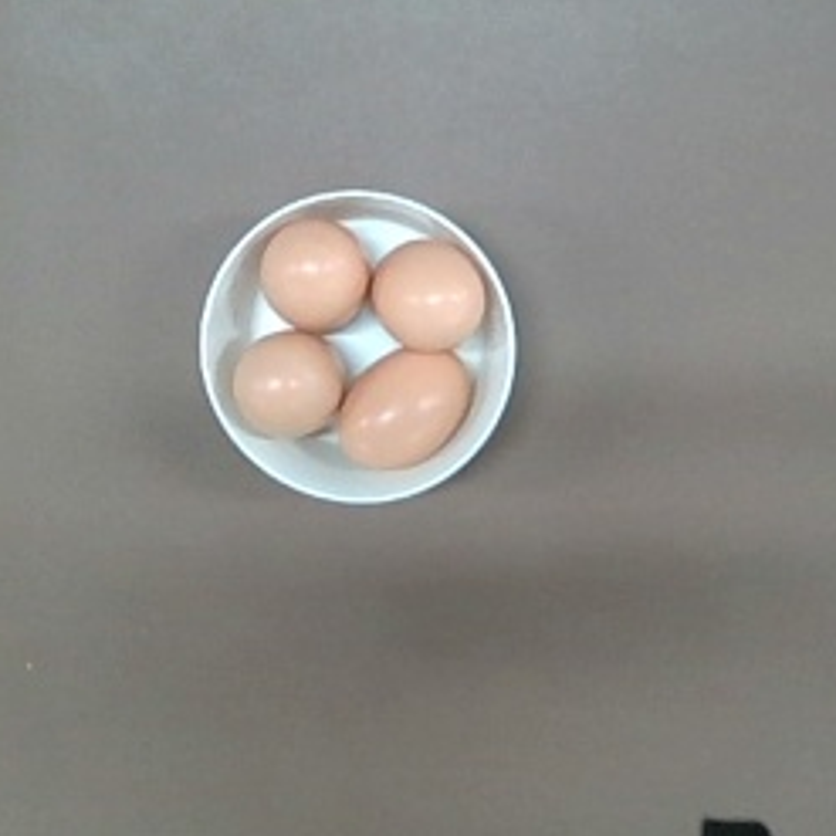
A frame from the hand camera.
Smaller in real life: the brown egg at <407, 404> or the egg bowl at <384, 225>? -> brown egg
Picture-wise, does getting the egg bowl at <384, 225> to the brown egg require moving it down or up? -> down
